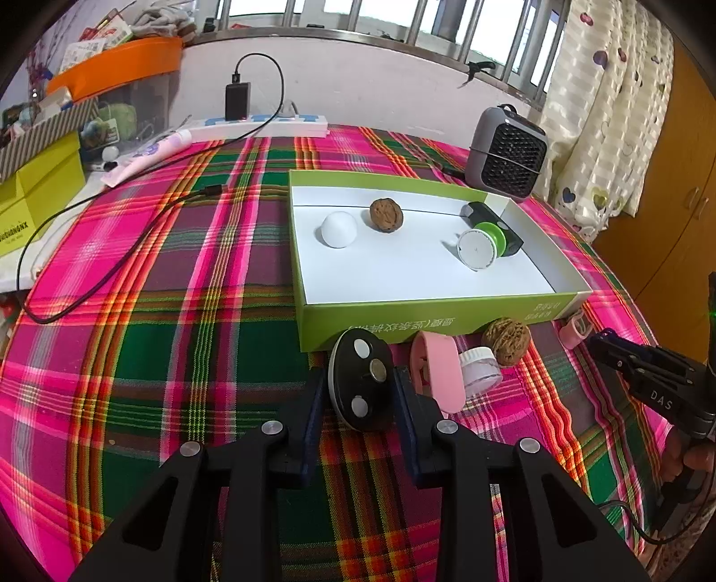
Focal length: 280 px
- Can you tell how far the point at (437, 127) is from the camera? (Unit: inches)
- About 22.3 in.
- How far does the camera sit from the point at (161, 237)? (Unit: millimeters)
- About 174 mm.
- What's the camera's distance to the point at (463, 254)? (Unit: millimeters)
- About 208 mm.
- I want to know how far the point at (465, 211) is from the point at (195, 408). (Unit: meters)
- About 0.285 m.
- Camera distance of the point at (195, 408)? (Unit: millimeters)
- About 107 mm.
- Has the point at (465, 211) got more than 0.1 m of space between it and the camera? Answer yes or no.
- Yes.
